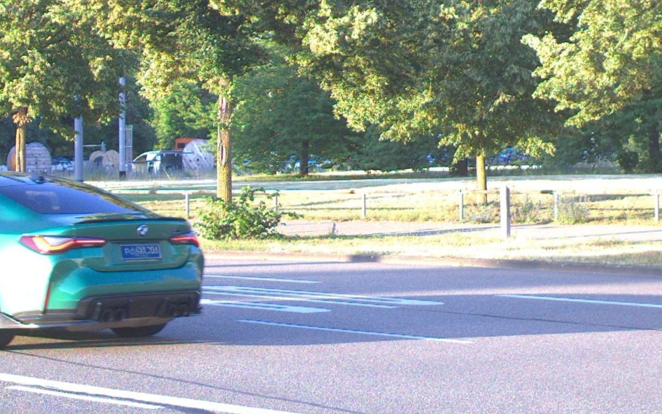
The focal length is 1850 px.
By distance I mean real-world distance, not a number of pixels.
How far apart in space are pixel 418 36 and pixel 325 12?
1.84m

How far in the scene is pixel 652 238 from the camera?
104 ft

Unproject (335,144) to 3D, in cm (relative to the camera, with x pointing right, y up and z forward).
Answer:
(19, 268, 7942)

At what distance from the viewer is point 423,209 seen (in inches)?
1646

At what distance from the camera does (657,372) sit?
13449 mm

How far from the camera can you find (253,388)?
12332 mm

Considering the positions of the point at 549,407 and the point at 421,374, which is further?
the point at 421,374

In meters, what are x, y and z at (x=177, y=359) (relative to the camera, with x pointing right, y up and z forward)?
(-1.16, -1.15, 14.08)

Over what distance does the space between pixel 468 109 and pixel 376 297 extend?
59.2ft

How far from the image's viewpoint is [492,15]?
38.7 meters

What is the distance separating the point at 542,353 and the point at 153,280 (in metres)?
3.18

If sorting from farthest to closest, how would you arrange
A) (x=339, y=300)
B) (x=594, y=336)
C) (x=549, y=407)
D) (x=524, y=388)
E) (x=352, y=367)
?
(x=339, y=300)
(x=594, y=336)
(x=352, y=367)
(x=524, y=388)
(x=549, y=407)

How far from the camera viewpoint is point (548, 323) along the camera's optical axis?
17.5 meters

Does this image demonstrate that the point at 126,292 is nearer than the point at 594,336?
Yes

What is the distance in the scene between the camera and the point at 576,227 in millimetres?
35262

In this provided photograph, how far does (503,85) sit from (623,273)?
13.0 meters

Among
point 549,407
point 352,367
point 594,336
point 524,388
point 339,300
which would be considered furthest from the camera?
point 339,300

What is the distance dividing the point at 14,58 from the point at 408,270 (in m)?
20.6

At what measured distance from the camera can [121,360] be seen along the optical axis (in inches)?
555

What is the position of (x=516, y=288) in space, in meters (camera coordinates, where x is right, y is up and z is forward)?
(2.22, -0.97, 22.11)

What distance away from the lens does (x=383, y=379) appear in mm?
12865

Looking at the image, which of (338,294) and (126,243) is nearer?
(126,243)

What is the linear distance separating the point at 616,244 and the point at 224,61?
7981 mm
